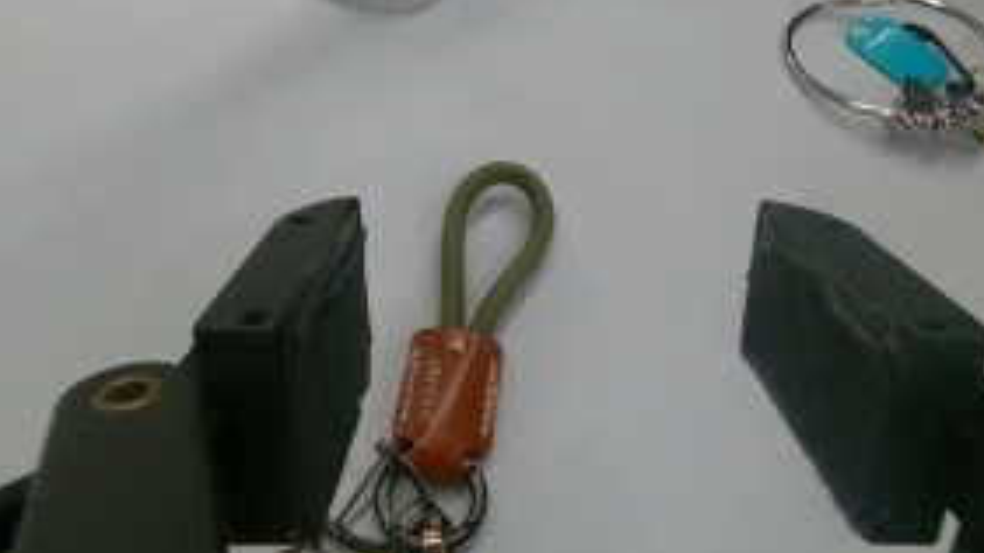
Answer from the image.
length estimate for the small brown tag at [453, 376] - 0.04 meters
